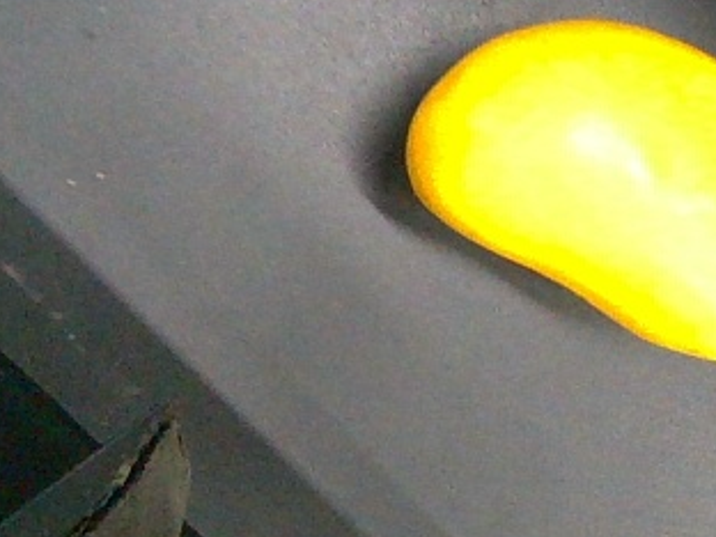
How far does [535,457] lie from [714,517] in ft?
0.188

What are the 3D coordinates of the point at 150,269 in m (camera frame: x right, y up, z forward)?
(-0.047, 0.000, 0.215)

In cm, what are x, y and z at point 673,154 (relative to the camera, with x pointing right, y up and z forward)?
(6.2, 2.2, 17.2)

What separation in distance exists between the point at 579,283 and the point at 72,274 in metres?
0.112

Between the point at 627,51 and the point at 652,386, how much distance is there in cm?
9.9

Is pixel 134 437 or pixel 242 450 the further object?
pixel 242 450

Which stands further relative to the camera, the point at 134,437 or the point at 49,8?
the point at 49,8

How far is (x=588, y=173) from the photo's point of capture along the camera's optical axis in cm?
17.3

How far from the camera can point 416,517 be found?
234 millimetres

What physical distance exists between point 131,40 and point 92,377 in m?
0.076

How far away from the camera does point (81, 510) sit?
8.3 cm

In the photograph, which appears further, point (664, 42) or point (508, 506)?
point (508, 506)

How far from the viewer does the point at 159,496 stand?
0.094 meters

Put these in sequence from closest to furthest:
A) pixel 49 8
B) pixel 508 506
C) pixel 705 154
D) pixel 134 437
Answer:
pixel 134 437 < pixel 705 154 < pixel 49 8 < pixel 508 506

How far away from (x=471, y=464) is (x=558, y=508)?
0.092ft

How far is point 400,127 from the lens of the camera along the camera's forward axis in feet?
0.711

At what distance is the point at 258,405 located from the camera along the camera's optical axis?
224 mm

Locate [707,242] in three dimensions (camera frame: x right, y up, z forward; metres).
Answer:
(0.070, 0.005, 0.176)

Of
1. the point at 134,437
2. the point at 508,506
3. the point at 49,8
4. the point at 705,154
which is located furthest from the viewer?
the point at 508,506

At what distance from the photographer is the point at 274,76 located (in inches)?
8.35

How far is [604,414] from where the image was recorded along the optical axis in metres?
0.237

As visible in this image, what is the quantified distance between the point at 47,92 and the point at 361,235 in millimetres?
76

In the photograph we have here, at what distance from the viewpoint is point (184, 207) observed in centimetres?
21.4
